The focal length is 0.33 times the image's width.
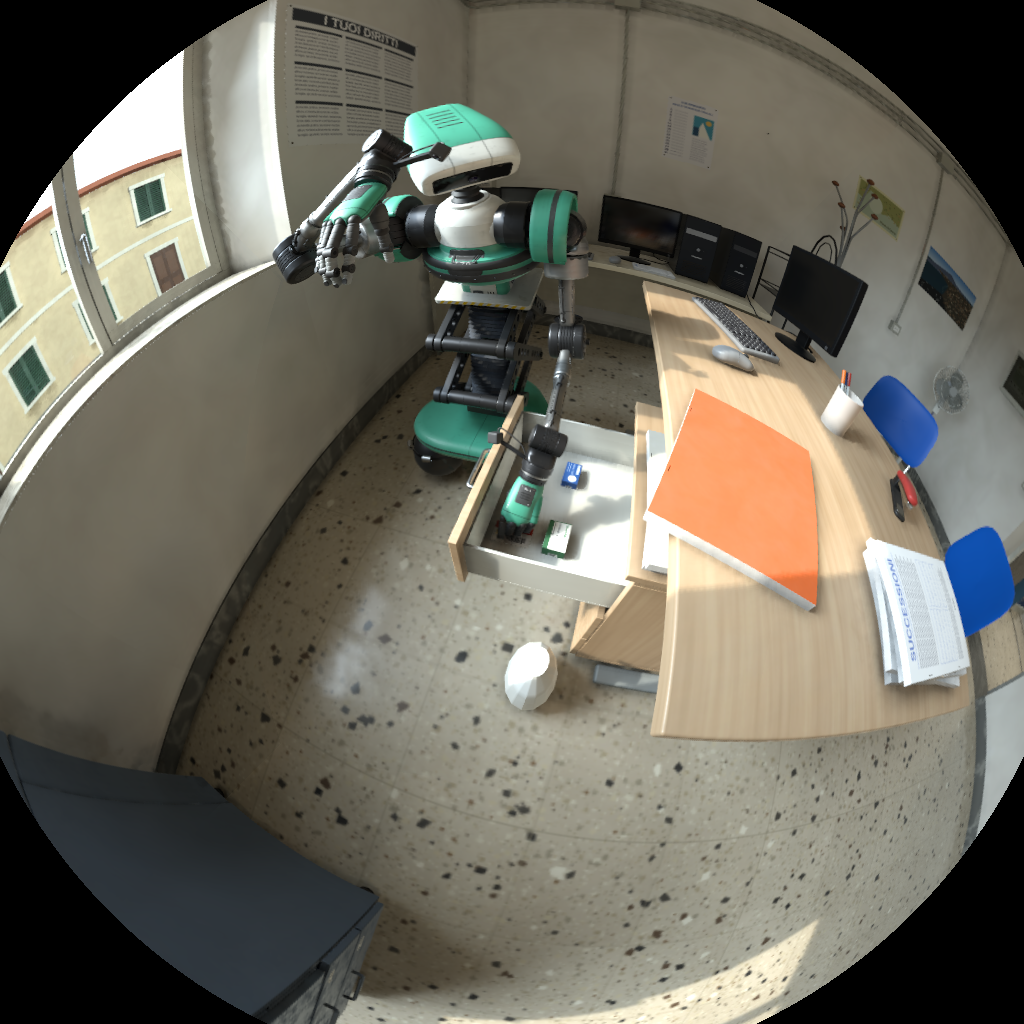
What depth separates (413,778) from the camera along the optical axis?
0.713 metres

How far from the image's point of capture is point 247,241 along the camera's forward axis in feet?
2.360

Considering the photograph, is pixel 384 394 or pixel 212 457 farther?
pixel 384 394

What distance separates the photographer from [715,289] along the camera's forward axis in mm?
1290

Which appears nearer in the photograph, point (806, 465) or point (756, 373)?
point (806, 465)

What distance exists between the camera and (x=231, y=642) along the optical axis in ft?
2.899

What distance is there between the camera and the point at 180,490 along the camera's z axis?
2.173ft

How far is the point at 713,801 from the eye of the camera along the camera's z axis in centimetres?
63.5

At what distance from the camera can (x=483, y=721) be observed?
829 mm

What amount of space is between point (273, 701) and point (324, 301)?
1447mm

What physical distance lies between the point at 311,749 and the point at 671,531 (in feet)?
3.606

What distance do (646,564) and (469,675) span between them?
66.8 centimetres

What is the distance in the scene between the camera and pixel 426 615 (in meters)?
1.018

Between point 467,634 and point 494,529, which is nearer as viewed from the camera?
point 494,529

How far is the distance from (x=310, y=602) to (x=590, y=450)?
3.393 ft

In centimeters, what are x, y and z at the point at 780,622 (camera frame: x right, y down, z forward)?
(29.0, 11.9, 27.6)

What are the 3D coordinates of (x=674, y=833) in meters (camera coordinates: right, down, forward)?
(0.468, 0.925, 0.590)

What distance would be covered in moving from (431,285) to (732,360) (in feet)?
5.561

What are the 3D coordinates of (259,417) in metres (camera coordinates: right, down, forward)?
(-0.865, -0.324, 0.919)

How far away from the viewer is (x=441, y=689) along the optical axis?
0.880 m

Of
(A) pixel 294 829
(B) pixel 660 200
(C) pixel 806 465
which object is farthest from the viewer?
(B) pixel 660 200

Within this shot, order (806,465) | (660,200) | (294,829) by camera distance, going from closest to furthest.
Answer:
(806,465)
(294,829)
(660,200)

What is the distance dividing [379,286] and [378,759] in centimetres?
187.0
